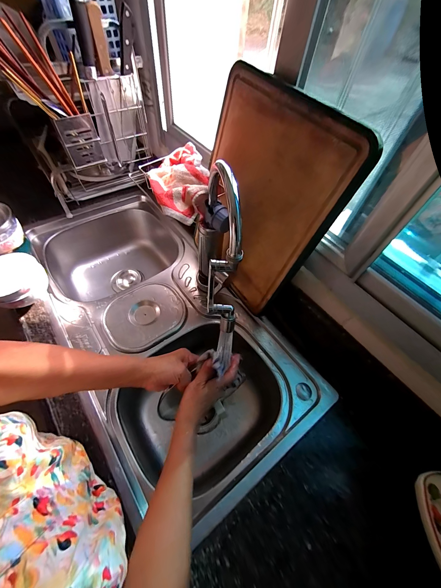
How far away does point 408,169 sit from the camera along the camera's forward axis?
282 mm

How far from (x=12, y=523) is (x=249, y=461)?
0.35 meters

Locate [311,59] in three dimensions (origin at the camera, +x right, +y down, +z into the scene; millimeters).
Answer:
(124, -322, 327)

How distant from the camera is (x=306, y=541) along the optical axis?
372mm

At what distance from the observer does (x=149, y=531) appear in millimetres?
281

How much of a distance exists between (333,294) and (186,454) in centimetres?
38.2

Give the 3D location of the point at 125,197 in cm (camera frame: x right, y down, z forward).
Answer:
(-33.0, -33.5, 82.3)

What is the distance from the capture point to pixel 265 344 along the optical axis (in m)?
0.57

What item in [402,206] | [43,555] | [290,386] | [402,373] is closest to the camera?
[43,555]

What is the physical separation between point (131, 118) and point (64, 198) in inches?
11.85

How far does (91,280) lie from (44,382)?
0.61m

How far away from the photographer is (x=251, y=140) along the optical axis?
424 millimetres

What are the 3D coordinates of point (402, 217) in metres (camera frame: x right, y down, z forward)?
(0.242, -0.101, 0.317)

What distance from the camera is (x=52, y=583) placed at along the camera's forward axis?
17.9 cm

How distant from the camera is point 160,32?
498mm

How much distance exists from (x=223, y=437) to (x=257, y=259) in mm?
437

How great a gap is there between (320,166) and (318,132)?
0.04m

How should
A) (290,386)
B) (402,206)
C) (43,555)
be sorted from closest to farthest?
(43,555), (402,206), (290,386)

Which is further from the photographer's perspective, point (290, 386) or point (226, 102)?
point (290, 386)

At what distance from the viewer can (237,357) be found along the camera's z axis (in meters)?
0.46

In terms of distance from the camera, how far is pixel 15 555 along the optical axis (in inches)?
7.15

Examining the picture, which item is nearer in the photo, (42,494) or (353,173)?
(42,494)
